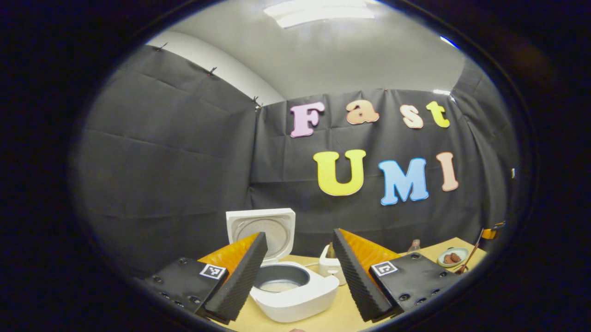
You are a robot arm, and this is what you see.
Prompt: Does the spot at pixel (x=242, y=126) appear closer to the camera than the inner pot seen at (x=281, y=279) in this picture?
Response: no

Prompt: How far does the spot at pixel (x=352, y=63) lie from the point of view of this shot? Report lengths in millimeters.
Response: approximately 1824 mm

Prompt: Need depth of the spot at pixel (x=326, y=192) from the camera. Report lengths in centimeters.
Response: approximately 95 cm

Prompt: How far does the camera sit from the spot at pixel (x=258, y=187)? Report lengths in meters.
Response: approximately 1.16 m

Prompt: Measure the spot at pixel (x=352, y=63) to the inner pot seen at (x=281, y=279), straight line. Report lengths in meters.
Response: approximately 3.13 m

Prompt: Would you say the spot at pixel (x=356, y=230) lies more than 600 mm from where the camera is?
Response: yes

